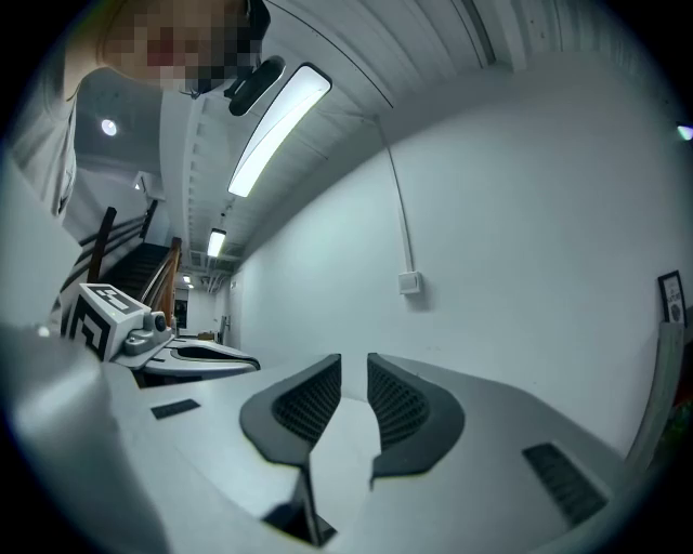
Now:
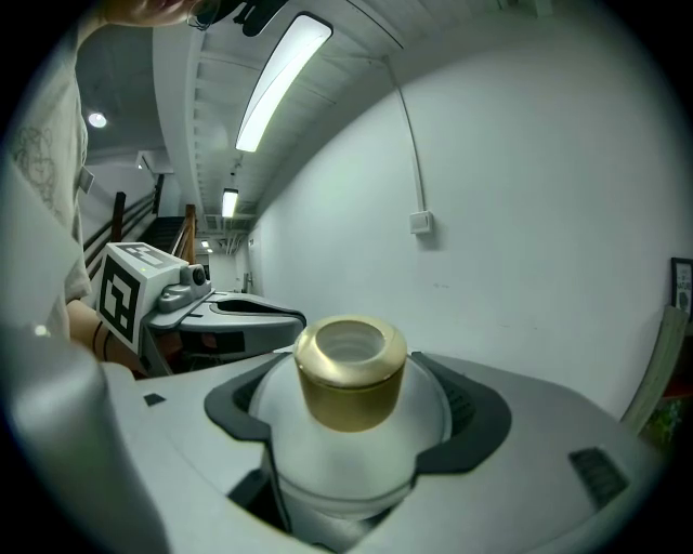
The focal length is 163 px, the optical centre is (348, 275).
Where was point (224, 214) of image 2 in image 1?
[209, 253]
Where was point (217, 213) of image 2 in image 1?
[202, 251]
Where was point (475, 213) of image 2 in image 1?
[465, 272]
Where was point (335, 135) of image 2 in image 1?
[325, 190]
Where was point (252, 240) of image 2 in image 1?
[235, 283]
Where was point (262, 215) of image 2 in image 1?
[247, 259]
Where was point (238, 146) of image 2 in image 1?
[231, 189]
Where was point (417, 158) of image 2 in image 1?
[404, 217]
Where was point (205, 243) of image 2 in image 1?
[186, 279]
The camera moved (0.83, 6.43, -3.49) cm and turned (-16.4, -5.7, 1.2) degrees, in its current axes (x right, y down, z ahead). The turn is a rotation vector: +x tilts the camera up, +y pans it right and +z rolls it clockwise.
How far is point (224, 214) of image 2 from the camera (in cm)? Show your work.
Match in image 1: (209, 253)
Lens distortion: too large to triangulate
Depth by eye ~ 247.7 cm
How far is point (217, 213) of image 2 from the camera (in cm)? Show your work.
Match in image 1: (202, 251)
Lens distortion: too large to triangulate
Depth by eye ~ 276.0 cm
